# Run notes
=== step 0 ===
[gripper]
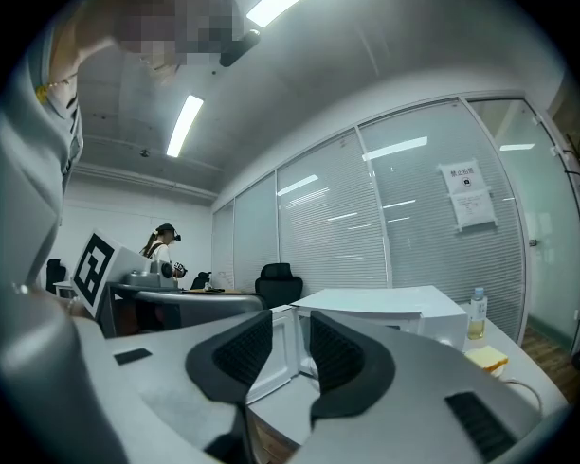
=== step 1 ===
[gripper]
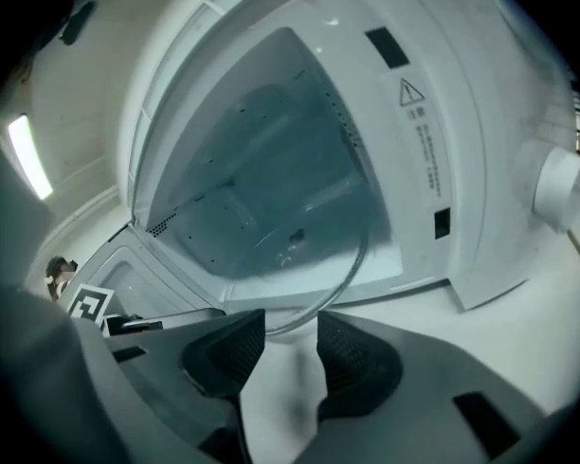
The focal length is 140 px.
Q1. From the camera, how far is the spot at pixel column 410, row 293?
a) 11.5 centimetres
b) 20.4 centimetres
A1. a)

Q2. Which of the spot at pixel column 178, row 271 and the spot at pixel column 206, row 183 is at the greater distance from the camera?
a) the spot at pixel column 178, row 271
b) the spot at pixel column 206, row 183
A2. b)

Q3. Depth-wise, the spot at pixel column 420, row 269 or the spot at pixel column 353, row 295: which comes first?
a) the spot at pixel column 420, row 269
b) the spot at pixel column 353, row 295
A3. a)

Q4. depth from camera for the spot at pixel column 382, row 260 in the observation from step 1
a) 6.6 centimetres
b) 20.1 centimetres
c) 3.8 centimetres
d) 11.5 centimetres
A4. d)

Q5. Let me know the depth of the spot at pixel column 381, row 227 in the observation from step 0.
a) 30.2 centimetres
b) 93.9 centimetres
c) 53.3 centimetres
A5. b)

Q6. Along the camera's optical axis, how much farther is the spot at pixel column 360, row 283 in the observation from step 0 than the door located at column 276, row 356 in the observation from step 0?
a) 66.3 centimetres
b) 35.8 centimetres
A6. a)

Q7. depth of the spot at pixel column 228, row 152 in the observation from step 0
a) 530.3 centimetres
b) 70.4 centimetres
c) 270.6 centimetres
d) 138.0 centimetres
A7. c)

